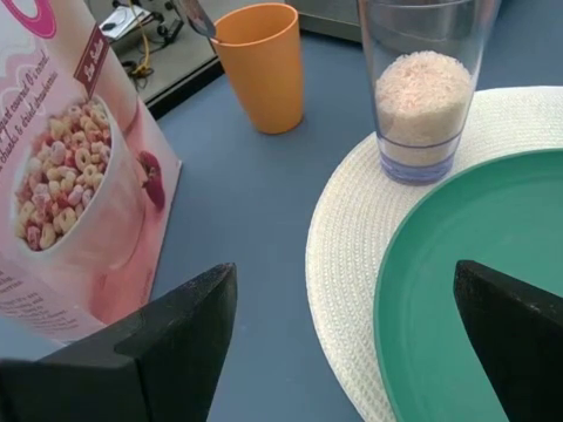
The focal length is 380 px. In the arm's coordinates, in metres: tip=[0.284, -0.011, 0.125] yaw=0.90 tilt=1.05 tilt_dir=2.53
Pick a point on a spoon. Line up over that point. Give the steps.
Spoon: pixel (198, 18)
Spot straight below the gripper: (352, 404)
Gap right in the image ≈ -0.098 m
Gap up in the image ≈ 0.252 m
Image right, in the arm's axes = (cos(yaw), sin(yaw)) = (cos(0.90), sin(0.90)) = (0.622, 0.783)
Image up, in the arm's axes = (-sin(yaw), cos(yaw)) = (-0.783, 0.622)
Move = gap right · image right + gap up · image up = -0.098 · (0.622, 0.783) + 0.252 · (-0.783, 0.622) = (-0.258, 0.080) m
New position = tip + move = (0.284, -0.011) + (-0.258, 0.080) = (0.026, 0.069) m
Distance to move = √((-0.258)² + 0.080²) = 0.270 m
Lined up before moving (within 0.02 m)? 0.270 ≥ 0.02, so no
